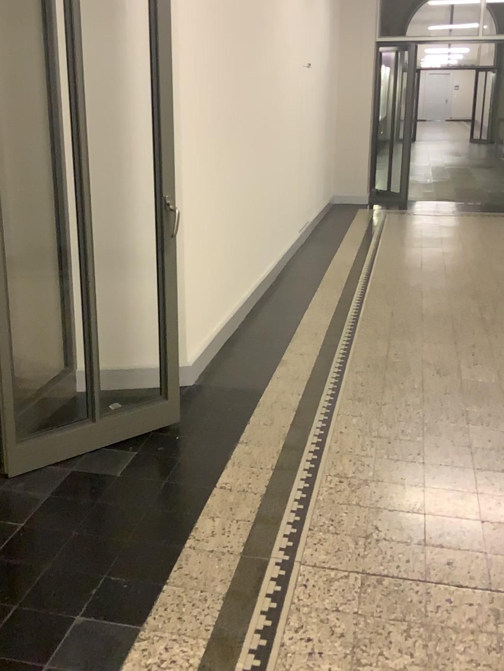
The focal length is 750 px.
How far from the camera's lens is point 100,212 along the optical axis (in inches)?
144

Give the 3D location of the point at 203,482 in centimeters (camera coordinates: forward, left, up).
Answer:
(303, 19, -58)

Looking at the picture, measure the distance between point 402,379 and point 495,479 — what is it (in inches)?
42.6

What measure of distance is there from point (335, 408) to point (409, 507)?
0.94m

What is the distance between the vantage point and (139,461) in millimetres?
3185

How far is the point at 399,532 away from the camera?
8.90 ft

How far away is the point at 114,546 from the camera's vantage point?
260 cm

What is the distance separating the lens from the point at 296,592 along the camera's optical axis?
2.40 meters

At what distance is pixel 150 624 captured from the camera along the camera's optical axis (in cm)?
224

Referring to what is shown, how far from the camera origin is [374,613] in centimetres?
231

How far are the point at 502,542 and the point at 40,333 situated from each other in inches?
92.5

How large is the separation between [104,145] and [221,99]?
39.9 inches

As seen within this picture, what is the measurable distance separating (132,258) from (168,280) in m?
0.45

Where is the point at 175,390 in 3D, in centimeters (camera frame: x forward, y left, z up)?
(349, 35, -25)

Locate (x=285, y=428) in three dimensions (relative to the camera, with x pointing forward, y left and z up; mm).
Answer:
(3513, -154, -430)

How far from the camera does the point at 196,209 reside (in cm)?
403

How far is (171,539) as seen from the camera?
266 cm
